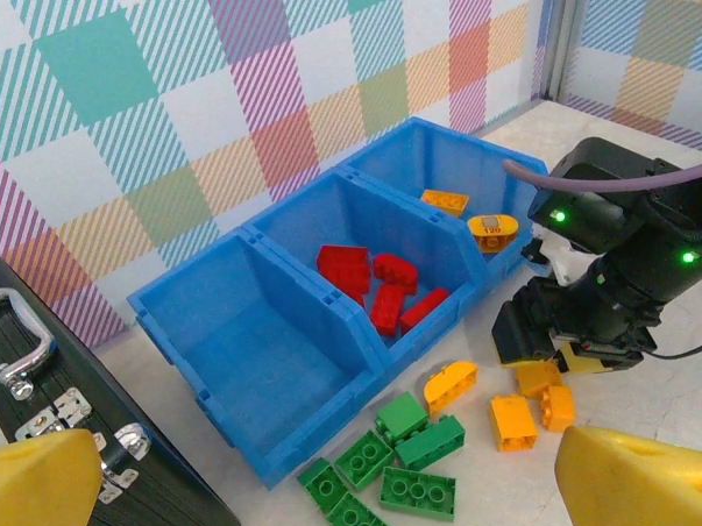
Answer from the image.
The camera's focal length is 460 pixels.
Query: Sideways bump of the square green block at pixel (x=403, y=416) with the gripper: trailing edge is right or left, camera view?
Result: left
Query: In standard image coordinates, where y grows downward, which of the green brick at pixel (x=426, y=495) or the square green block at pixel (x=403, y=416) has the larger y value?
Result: the green brick
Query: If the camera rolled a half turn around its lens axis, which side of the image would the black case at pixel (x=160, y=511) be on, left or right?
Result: right
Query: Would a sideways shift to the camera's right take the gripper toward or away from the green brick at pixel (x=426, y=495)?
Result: toward
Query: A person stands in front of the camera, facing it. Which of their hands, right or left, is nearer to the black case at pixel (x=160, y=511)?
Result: right
